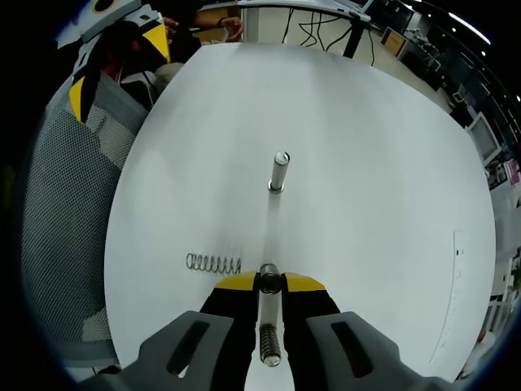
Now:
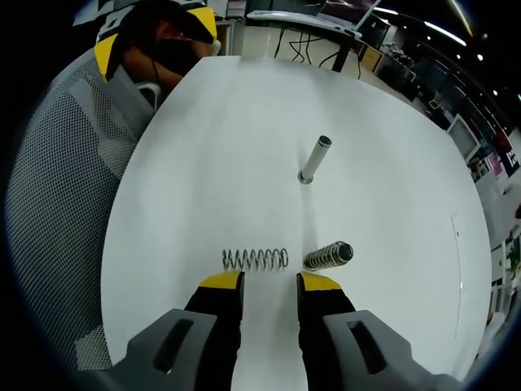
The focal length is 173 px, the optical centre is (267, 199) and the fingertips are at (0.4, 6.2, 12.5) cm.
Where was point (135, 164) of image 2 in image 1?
[129, 168]
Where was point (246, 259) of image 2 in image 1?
[208, 264]
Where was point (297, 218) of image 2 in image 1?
[260, 230]
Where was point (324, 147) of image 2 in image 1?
[282, 166]
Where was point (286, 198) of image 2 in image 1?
[253, 208]
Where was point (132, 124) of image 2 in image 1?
[127, 125]
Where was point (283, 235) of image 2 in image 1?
[243, 246]
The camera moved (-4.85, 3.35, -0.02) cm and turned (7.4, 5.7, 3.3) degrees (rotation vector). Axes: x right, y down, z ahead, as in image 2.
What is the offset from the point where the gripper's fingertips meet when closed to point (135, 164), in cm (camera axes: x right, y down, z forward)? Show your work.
Match in image 1: (129, 168)
Lens distortion: too large to triangulate
Estimated depth ≈ 16.4 cm
Right of the camera ≈ -16.2 cm
Down from the camera ≈ -4.2 cm
Offset = (right, down, depth) − fingertips = (-16.2, -4.2, 16.4) − (0.4, 6.2, 12.5) = (-16.6, -10.4, 3.9) cm
Between the fingers? no
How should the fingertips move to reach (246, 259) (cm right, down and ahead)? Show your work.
Match in image 1: (208, 264)
Lens distortion: too large to triangulate
Estimated depth ≈ 13.8 cm
Right of the camera ≈ -1.8 cm
Down from the camera ≈ 5.1 cm
Offset = (right, down, depth) − fingertips = (-1.8, 5.1, 13.8) − (0.4, 6.2, 12.5) = (-2.2, -1.1, 1.3) cm
Between the fingers? maybe
